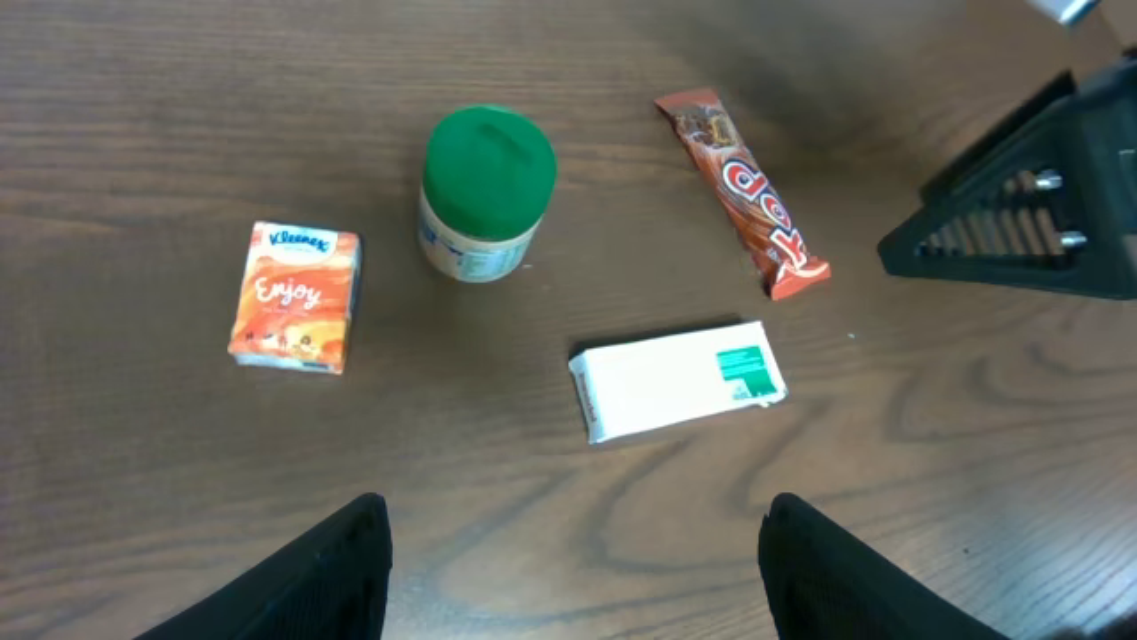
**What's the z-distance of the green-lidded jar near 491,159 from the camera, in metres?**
roughly 0.287 m

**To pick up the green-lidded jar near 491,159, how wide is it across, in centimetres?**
roughly 6.1 cm

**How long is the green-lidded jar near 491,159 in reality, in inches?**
roughly 3.8 in

